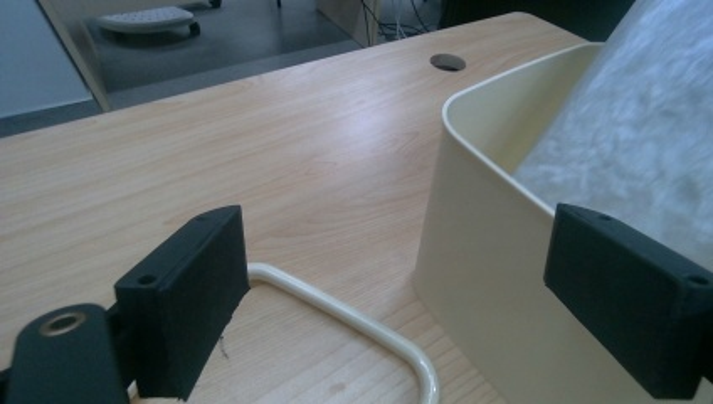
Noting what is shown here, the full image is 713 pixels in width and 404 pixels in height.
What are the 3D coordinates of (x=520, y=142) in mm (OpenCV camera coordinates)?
(110, -40, 246)

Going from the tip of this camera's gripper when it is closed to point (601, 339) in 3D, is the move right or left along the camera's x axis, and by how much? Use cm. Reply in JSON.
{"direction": "right", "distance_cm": 4.2}

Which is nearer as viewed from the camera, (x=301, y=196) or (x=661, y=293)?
(x=661, y=293)

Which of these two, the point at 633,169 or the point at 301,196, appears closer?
the point at 633,169

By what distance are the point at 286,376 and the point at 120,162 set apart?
253mm

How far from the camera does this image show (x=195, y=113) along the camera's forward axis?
1.283ft

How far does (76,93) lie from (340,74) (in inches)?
48.25

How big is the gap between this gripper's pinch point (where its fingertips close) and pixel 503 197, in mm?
58

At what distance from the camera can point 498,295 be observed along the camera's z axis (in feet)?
0.58

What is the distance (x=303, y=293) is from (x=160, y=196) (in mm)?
162

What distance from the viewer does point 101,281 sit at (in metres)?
0.26

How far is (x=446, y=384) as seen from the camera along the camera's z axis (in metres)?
0.22

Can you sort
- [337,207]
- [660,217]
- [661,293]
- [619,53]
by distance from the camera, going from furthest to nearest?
[337,207] > [619,53] > [660,217] > [661,293]

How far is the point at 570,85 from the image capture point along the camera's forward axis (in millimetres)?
235

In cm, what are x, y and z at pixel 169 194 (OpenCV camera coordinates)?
(-16.2, -0.6, 31.3)

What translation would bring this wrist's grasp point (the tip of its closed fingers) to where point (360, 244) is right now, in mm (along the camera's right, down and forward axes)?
(-7, 26, 175)

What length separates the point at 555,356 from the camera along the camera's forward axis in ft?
0.53

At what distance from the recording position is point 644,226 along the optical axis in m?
0.15

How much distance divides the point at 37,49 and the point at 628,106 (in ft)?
4.90

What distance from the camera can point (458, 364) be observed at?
9.10 inches

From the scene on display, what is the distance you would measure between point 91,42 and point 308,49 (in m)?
0.92

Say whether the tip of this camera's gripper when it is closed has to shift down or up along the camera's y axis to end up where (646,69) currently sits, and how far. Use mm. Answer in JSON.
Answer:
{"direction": "up", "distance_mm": 66}

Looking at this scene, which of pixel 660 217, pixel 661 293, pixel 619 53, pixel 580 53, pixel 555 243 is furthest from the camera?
pixel 580 53

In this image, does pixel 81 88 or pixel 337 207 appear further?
pixel 81 88

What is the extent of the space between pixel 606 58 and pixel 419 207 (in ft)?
0.57

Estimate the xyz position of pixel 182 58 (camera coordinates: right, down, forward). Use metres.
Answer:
(-0.768, -0.628, 1.588)

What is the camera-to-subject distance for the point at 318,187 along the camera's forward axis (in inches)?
12.90
